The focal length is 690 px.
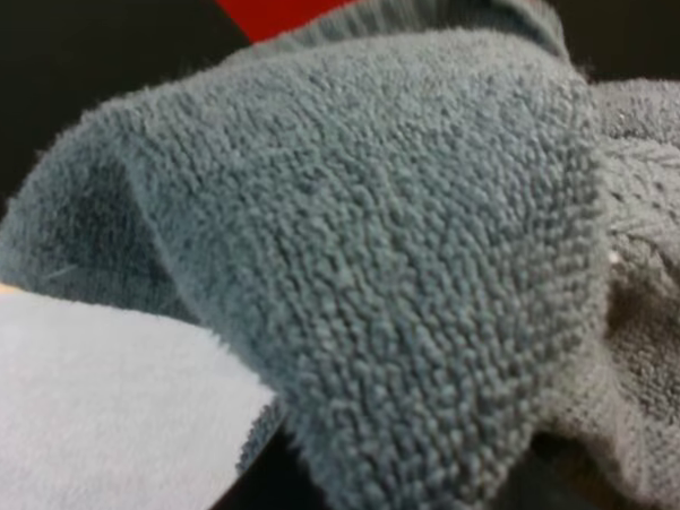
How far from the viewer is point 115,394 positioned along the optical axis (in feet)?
1.586

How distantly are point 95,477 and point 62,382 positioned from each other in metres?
0.076

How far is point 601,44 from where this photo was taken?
1.961 feet

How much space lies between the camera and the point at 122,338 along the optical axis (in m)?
0.505

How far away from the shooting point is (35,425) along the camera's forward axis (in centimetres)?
47.9

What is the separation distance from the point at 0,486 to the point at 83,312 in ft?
0.426

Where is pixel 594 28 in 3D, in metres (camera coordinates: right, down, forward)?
(0.216, -0.192, 0.589)

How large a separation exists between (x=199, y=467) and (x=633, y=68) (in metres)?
0.489

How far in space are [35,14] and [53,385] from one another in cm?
34.3

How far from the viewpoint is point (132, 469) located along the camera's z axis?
0.455 m

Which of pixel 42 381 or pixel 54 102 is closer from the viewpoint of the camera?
pixel 42 381

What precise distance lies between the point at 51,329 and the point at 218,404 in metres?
0.147

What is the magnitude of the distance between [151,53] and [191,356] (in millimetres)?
301

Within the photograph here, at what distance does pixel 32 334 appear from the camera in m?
0.516

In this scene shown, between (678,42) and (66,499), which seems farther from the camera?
(678,42)

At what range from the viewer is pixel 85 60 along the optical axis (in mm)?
645

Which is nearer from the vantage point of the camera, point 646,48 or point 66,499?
point 66,499

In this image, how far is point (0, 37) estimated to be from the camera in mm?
650

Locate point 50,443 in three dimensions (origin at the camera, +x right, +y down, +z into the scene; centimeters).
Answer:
(-19.6, 12.8, 47.1)

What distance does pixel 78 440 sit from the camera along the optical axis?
1.542ft

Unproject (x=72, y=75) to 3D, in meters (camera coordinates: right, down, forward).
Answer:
(-0.250, -0.168, 0.656)
